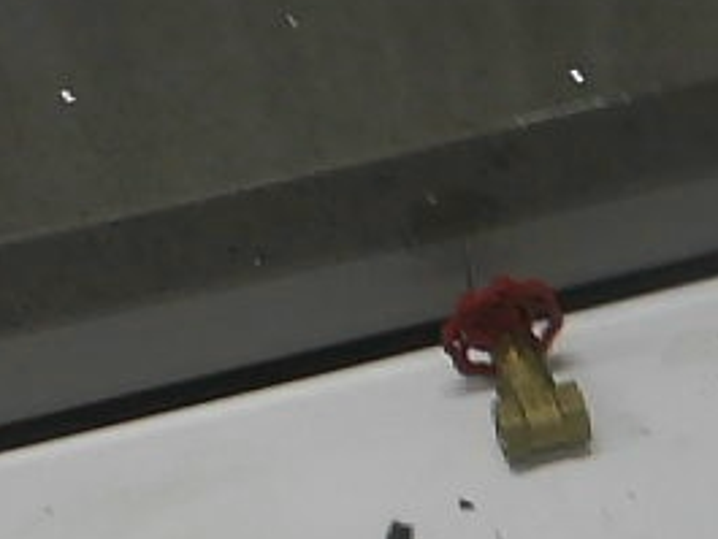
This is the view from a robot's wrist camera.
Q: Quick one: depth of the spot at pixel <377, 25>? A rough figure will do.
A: Approximately 69 cm.
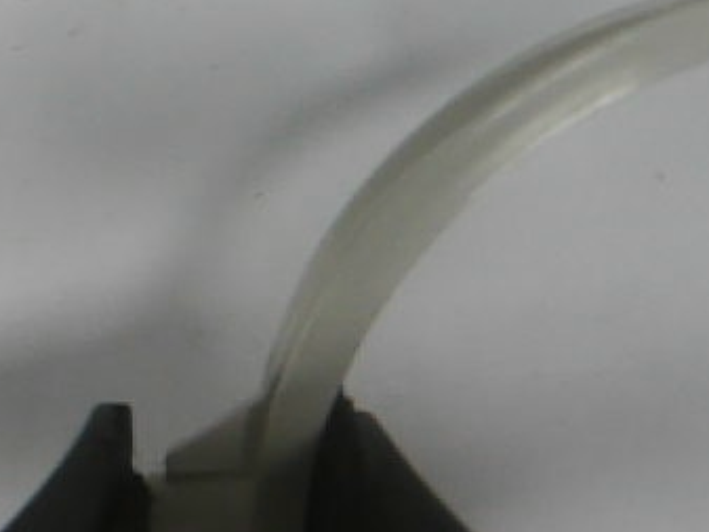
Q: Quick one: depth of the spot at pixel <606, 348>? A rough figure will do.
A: Approximately 22 cm.
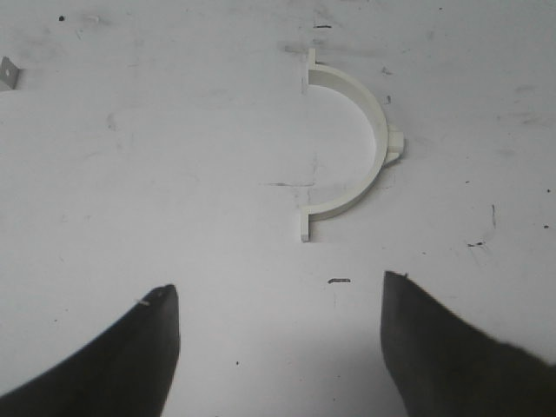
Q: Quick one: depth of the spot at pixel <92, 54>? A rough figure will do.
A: Approximately 37 cm.
